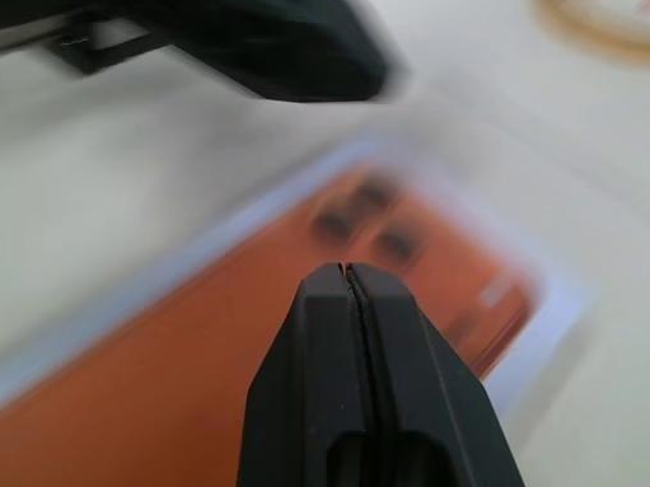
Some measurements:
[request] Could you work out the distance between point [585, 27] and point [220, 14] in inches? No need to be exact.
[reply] 12
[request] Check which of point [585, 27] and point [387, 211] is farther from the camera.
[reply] point [585, 27]
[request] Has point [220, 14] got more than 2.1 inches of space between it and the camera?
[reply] Yep
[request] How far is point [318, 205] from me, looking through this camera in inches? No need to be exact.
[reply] 7
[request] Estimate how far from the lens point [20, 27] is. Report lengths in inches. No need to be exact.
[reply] 4
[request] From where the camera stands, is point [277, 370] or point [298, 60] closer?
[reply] point [277, 370]
